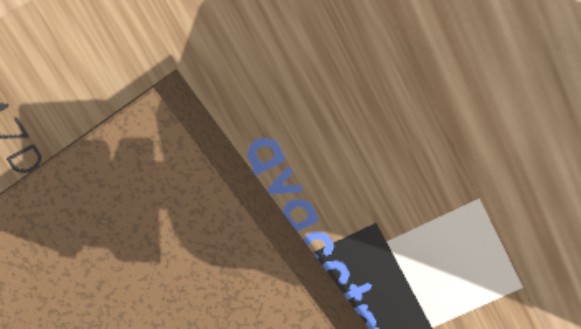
**Estimate the distance from the camera to the spot at column 175, row 293. I need it in centimeters.**
21.3 cm or so.

**Does the spot at column 443, row 171 fall at a range of less than 50 cm from the camera?**
Yes

**Measure the straight-line distance from the spot at column 276, row 283 to the spot at column 175, row 293. I need it in centimeters.**
Around 2.7 cm.

**please estimate depth for the spot at column 454, row 260
I need it in centimeters.**
23.4 cm from the camera.

